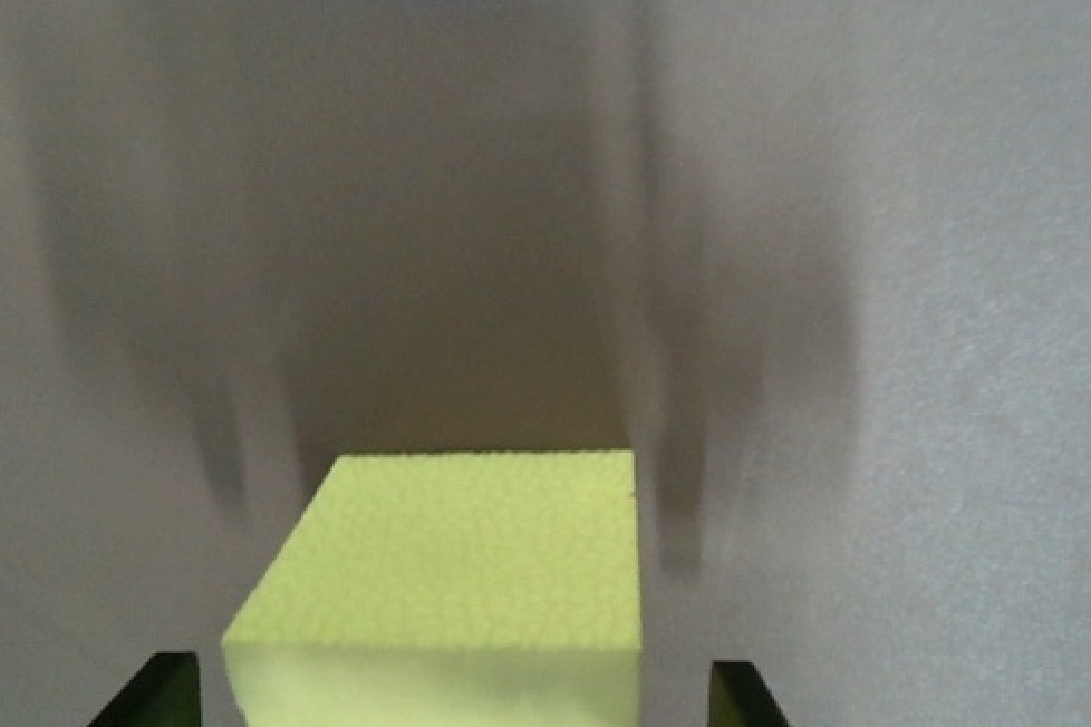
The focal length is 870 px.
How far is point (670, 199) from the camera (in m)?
0.147
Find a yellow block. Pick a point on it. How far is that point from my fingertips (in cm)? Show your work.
Where the fingertips would meet: at (457, 704), depth ~ 16.4 cm
Yellow block: at (431, 652), depth ~ 11.3 cm
Ahead = object depth - fingertip depth = 11.3 - 16.4 = -5.1 cm
Right of the fingertips ~ 0.0 cm
Down from the fingertips ~ -2.6 cm
Distance = sqrt(ahead**2 + right**2 + down**2) = sqrt((-5.1)**2 + 0.0**2 + (-2.6)**2) = 5.7 cm
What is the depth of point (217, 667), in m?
0.214
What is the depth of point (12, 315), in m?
0.193
